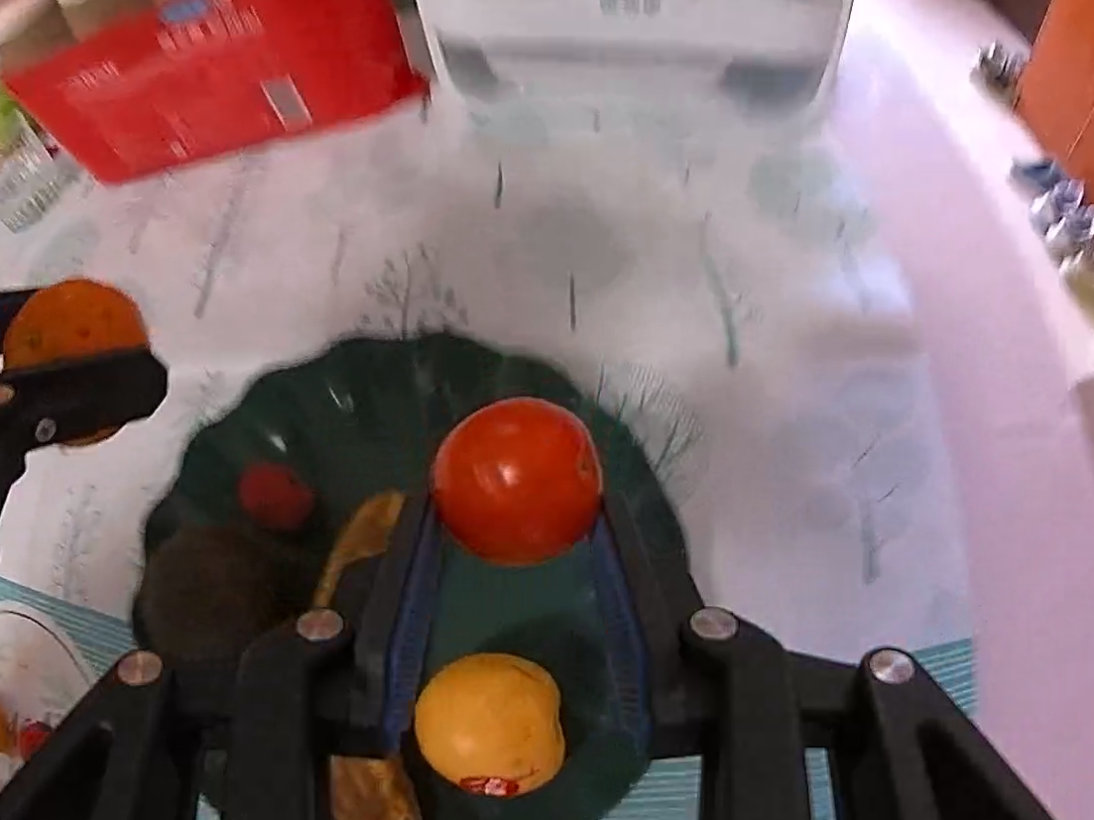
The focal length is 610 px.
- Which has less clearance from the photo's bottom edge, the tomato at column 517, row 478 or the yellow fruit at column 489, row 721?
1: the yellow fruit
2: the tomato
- 1
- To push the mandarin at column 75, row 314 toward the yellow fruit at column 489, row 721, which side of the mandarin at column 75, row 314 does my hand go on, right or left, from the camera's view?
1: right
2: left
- 2
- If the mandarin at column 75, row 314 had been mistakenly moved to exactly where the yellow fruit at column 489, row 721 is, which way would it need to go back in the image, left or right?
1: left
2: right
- 1
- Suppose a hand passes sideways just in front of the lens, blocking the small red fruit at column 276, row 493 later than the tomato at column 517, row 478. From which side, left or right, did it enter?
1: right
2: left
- 1
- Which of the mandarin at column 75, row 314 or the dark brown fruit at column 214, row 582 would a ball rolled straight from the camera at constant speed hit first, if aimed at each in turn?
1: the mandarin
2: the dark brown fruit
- 1
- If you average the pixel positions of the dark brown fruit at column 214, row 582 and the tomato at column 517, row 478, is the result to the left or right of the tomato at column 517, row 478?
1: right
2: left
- 2
